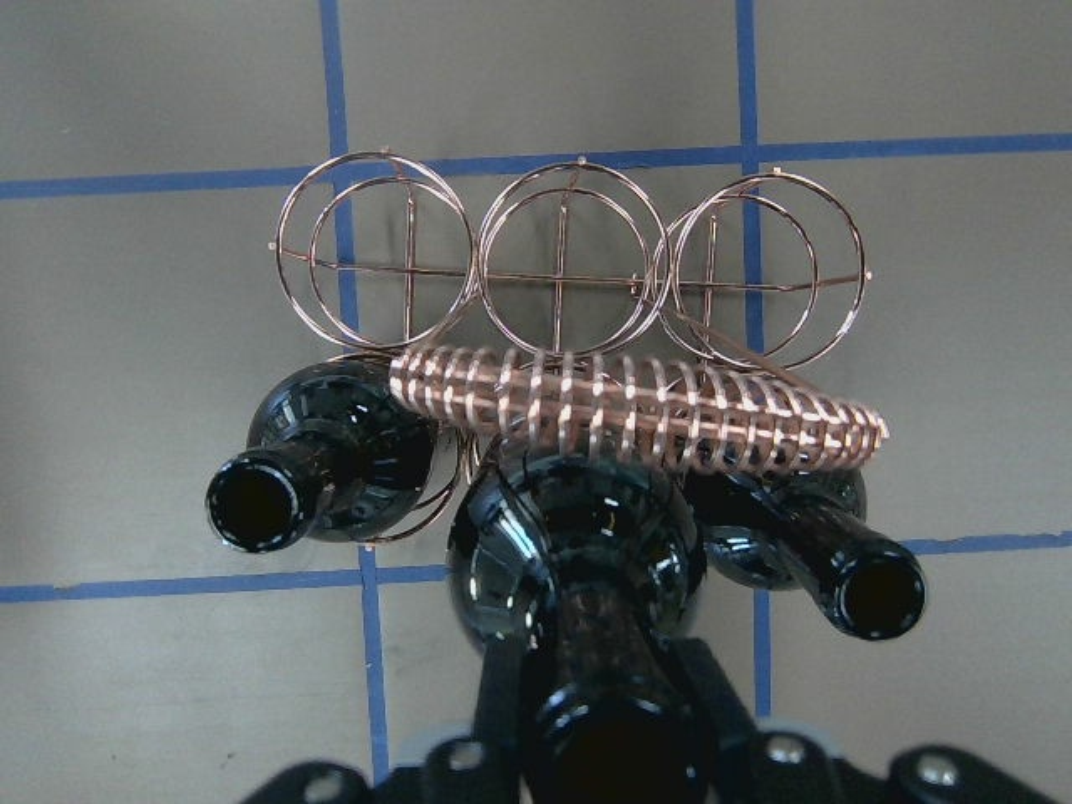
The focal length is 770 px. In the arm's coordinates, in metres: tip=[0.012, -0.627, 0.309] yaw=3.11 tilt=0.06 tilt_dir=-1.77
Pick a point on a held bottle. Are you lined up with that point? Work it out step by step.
Held bottle: at (578, 555)
Going straight down, the gripper lands at: (557, 481)
Offset right in the picture ≈ -0.002 m
Offset up in the picture ≈ 0.022 m (measured parallel to the ground, though from here the point appears below the landing spot)
Picture right, in the arm's axes = (cos(yaw), sin(yaw)) = (cos(3.11), sin(3.11)) = (-1.000, 0.032)
Picture up, in the arm's axes = (-sin(yaw), cos(yaw)) = (-0.032, -1.000)
Move = offset right × picture right + offset up × picture up = -0.002 × (-1.000, 0.032) + 0.022 × (-0.032, -1.000) = (0.001, -0.022) m
Target = tip + move = (0.012, -0.627) + (0.001, -0.022) = (0.013, -0.649) m
Length of the move = √(0.001² + (-0.022)²) = 0.022 m
Lined up (within 0.02 m)? 0.022 ≥ 0.02, so no
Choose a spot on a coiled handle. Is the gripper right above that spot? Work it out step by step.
Coiled handle: at (672, 411)
Going straight down, the gripper lands at: (557, 481)
Offset right in the picture ≈ 0.012 m
Offset up in the picture ≈ 0.058 m
Picture right, in the arm's axes = (cos(yaw), sin(yaw)) = (cos(3.11), sin(3.11)) = (-1.000, 0.032)
Picture up, in the arm's axes = (-sin(yaw), cos(yaw)) = (-0.032, -1.000)
Move = offset right × picture right + offset up × picture up = 0.012 × (-1.000, 0.032) + 0.058 × (-0.032, -1.000) = (-0.014, -0.058) m
Target = tip + move = (0.012, -0.627) + (-0.014, -0.058) = (-0.002, -0.685) m
Length of the move = √((-0.014)² + (-0.058)²) = 0.060 m
Lined up (within 0.02 m)? 0.060 ≥ 0.02, so no
